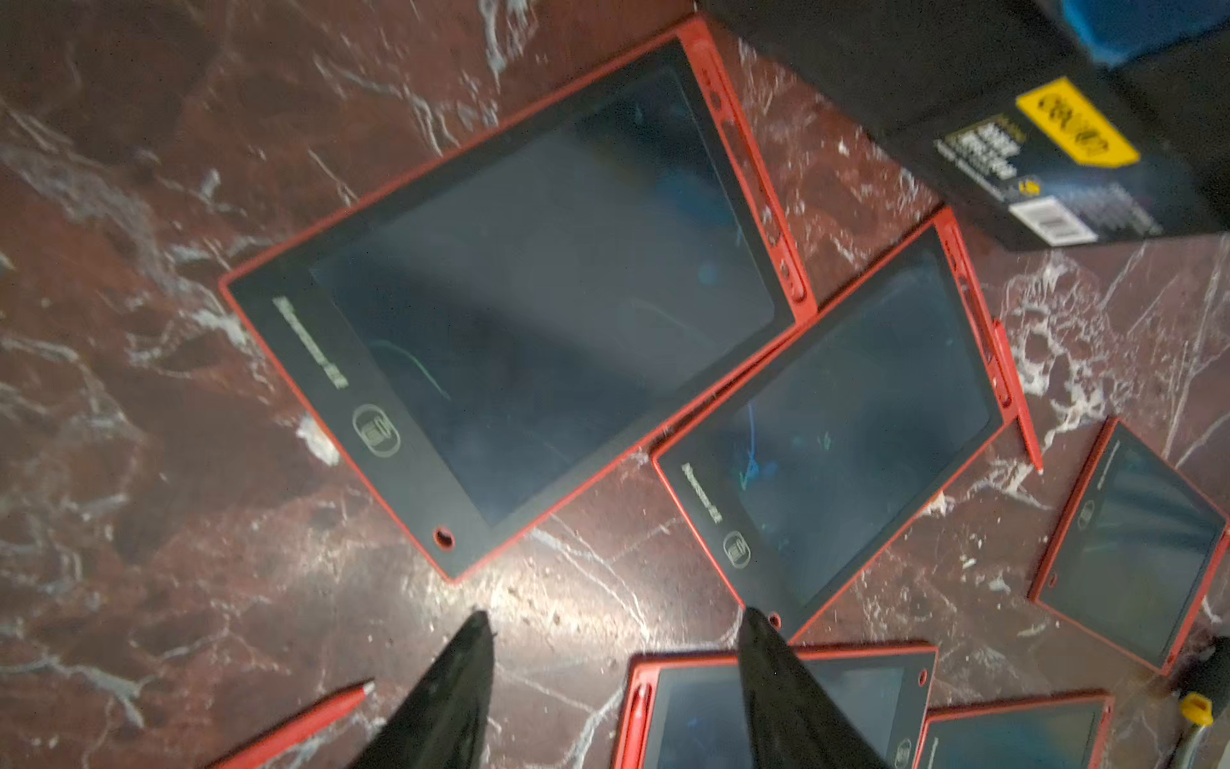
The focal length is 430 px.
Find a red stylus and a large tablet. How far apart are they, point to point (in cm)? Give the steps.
Red stylus: pixel (335, 706), depth: about 18.3 cm
Large tablet: pixel (493, 324), depth: about 18.3 cm
Gap in the image plane: about 16.7 cm
Depth gap = 18.3 - 18.3 = 0.0 cm
Straight-line distance = sqrt(gap in the image plane^2 + depth gap^2) = sqrt(16.7^2 + 0.0^2) = 16.7 cm
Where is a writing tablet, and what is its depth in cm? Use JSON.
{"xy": [1099, 586], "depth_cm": 33.8}
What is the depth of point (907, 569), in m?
0.279
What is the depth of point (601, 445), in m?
0.203
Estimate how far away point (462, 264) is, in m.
0.176
